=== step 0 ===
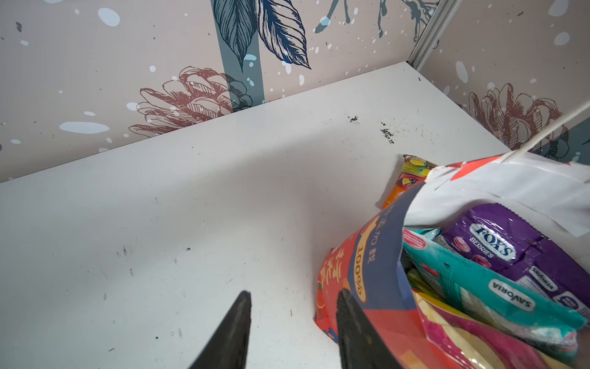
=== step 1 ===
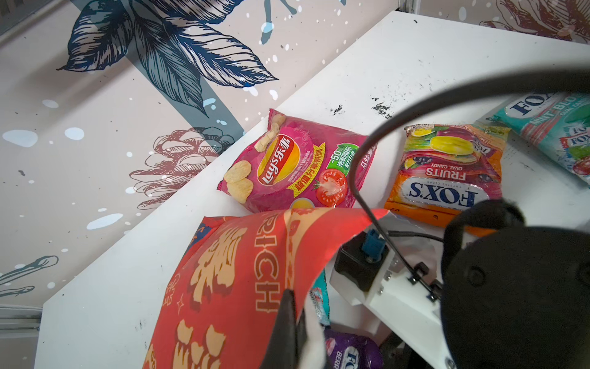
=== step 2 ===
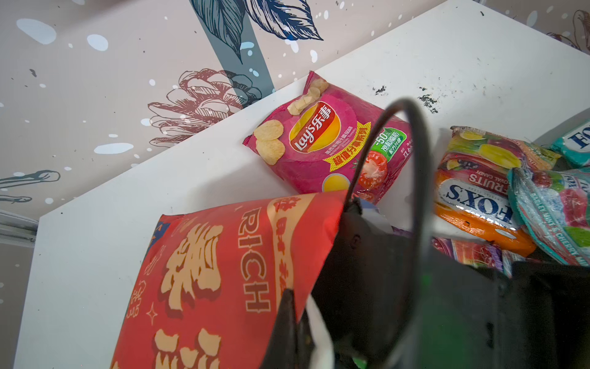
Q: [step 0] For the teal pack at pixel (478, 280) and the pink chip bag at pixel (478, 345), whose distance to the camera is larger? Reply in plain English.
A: The teal pack, it's more distant.
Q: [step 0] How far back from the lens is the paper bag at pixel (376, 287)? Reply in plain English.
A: Its depth is about 12.1 cm.
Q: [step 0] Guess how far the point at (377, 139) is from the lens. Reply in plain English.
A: 51.3 cm.
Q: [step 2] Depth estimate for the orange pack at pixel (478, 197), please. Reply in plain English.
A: Approximately 27.9 cm.
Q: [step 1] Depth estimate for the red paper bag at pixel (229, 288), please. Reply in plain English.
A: 12.4 cm, roughly.
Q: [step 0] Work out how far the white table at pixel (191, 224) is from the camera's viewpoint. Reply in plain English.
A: The camera is 36.9 cm from the white table at pixel (191, 224).
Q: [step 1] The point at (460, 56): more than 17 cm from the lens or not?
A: yes
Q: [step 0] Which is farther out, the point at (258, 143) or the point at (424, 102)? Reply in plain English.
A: The point at (424, 102), by depth.
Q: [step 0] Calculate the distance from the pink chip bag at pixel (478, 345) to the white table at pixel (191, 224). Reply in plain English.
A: It's about 38.3 cm.
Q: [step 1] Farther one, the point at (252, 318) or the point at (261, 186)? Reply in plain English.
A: The more distant is the point at (261, 186).
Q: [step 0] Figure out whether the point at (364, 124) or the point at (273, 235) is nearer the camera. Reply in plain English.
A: Should be the point at (273, 235).
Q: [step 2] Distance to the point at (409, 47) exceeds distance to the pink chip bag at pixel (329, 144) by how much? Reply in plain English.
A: Looks like 14.2 cm.
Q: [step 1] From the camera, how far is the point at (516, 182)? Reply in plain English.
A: Approximately 28.4 cm.
